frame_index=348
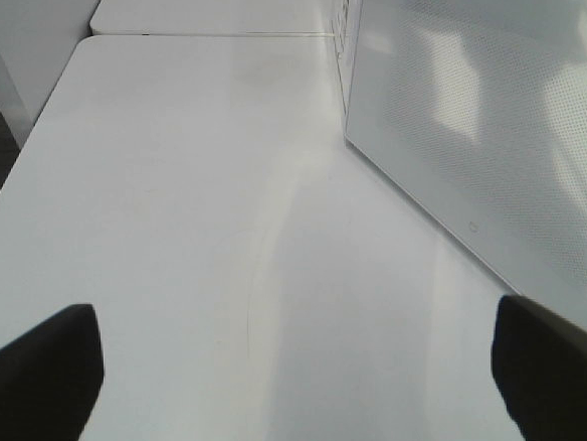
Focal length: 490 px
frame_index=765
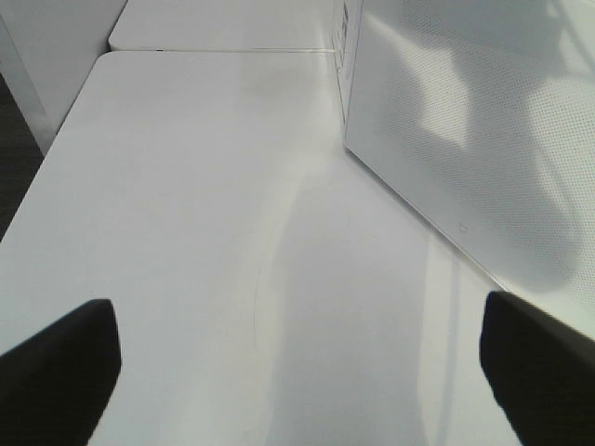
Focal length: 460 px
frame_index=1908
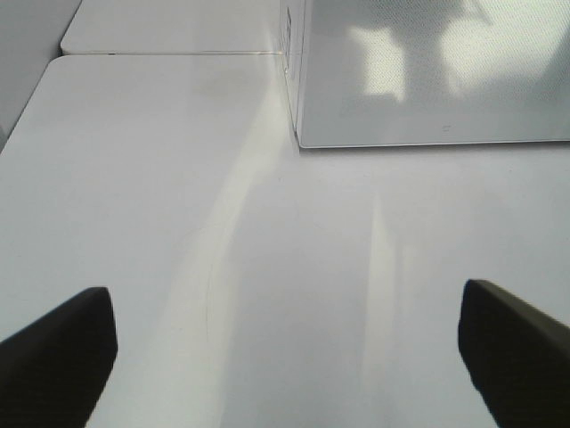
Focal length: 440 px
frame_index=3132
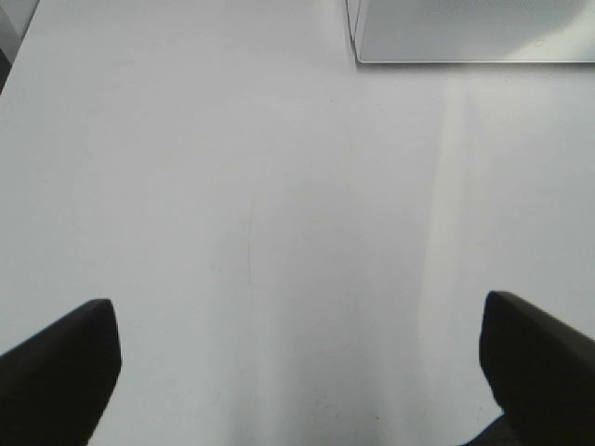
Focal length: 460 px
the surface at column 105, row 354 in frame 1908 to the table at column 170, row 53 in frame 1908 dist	63.9 centimetres
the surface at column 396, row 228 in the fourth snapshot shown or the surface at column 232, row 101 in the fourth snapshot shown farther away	the surface at column 232, row 101 in the fourth snapshot shown
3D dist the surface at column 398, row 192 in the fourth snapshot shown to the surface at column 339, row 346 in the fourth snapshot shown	14.6 centimetres
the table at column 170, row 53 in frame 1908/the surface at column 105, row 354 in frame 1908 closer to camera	the surface at column 105, row 354 in frame 1908
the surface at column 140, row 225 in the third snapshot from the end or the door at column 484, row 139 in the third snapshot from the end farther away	the surface at column 140, row 225 in the third snapshot from the end
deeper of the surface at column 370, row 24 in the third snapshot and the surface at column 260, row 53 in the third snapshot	the surface at column 260, row 53 in the third snapshot
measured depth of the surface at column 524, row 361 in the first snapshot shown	10.9 centimetres
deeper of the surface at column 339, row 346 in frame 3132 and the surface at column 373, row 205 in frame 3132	the surface at column 373, row 205 in frame 3132
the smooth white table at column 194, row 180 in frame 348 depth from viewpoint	52.2 centimetres
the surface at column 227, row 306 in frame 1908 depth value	39.8 centimetres
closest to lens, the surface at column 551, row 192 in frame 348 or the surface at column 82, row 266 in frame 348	the surface at column 551, row 192 in frame 348
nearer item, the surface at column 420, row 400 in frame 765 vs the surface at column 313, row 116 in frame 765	the surface at column 420, row 400 in frame 765
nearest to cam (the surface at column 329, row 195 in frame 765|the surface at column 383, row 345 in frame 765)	the surface at column 383, row 345 in frame 765
